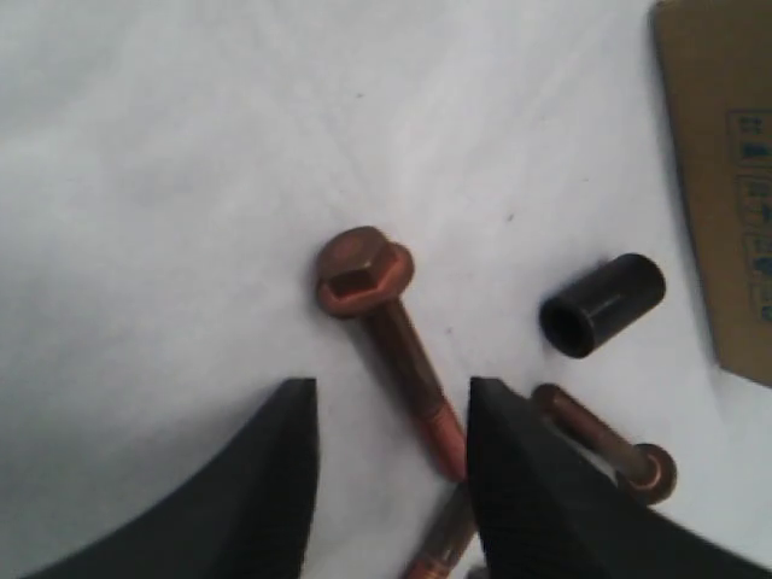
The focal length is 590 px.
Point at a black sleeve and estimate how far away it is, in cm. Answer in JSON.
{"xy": [602, 304], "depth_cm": 14.5}
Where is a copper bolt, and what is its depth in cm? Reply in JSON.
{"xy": [384, 297], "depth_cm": 10.4}
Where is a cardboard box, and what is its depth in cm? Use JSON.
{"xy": [724, 181], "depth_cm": 16.2}
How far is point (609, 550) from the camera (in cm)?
6.3
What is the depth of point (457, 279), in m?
0.132
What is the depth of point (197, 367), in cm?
10.2
